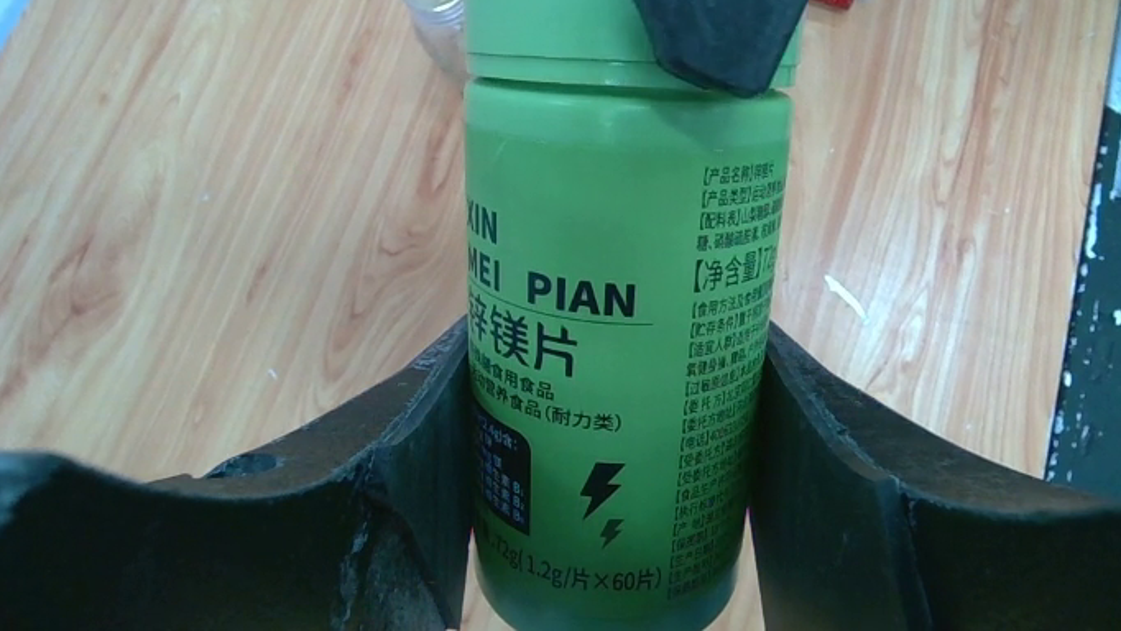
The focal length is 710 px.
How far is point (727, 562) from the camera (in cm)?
11.7
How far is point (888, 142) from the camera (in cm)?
40.3
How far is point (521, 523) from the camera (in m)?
0.107
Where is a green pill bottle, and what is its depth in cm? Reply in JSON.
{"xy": [628, 163], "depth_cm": 8.8}
